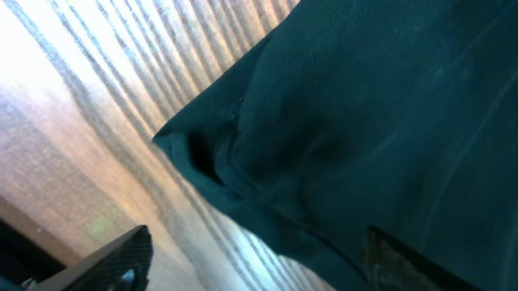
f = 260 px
how much do we translate the arm in the plane normal to the approach direction to target the black garment at (348, 134)
(in centimetres)
Right: 4.6 centimeters, up: 1.9 centimeters.
Question for the scene: gripper goes 10 centimeters ahead in its facing direction — is the black garment at (348, 134) still beyond it?
Nope.
